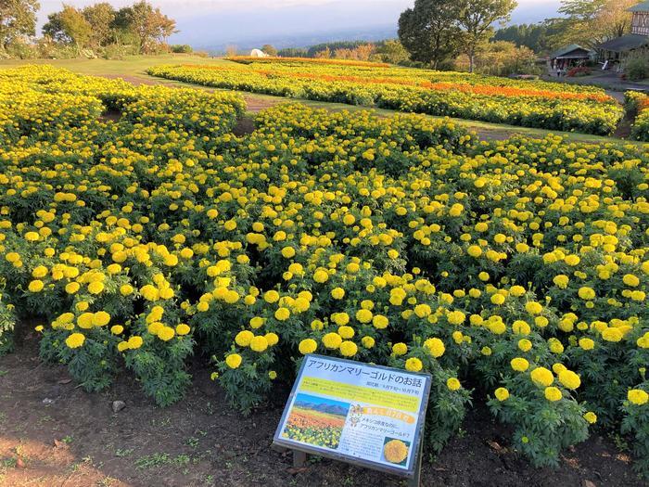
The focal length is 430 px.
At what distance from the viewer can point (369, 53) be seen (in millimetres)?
67000

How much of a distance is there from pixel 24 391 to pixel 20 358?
54 centimetres

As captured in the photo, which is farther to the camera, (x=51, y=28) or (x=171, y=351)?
(x=51, y=28)

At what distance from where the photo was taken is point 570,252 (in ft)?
14.9

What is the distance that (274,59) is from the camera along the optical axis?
35.2 m

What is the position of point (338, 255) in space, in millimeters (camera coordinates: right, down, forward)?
(145, 122, 4355)

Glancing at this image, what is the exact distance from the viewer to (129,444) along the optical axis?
313cm

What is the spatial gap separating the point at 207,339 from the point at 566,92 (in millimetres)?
16523

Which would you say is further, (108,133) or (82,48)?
(82,48)

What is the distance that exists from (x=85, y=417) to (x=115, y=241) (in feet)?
6.42

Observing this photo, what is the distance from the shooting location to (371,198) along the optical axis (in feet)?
18.9

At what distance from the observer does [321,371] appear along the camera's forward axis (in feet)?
9.80

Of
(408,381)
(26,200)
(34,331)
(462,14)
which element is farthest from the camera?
(462,14)

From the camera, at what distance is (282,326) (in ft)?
11.5

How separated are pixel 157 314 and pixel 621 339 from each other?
11.7 ft

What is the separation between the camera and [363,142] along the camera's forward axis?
816 centimetres

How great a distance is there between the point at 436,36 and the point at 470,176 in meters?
39.2

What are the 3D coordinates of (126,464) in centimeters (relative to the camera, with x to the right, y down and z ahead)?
(-136, 151, 296)

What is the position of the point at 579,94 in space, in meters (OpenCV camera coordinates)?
(8.82, -5.16, 14.91)

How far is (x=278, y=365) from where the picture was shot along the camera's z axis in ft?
11.6

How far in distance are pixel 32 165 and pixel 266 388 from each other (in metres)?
5.84

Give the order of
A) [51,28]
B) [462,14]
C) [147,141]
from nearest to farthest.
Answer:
[147,141], [462,14], [51,28]
